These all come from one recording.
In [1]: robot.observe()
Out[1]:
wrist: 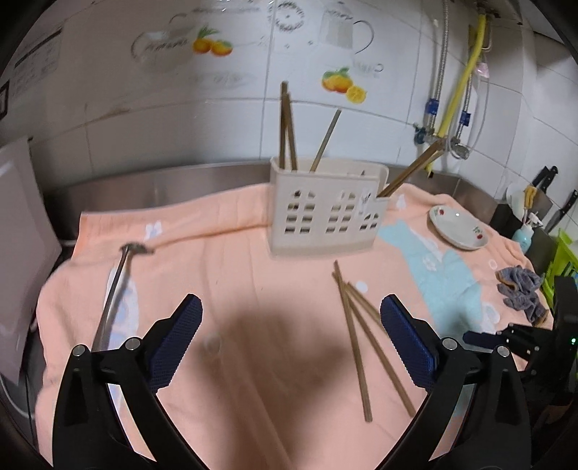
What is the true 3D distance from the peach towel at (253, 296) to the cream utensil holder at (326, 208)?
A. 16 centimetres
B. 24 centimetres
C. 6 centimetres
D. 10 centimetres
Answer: A
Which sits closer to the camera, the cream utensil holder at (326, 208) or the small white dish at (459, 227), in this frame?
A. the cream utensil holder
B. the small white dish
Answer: A
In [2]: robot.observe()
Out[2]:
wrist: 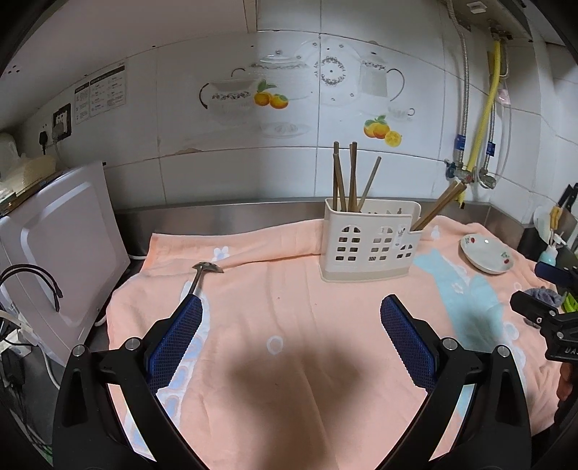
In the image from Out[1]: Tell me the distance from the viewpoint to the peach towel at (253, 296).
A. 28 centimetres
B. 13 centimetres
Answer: A
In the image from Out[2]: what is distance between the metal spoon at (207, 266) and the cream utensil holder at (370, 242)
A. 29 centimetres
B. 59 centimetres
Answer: A
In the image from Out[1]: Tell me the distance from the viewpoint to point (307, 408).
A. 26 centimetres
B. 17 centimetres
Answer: B
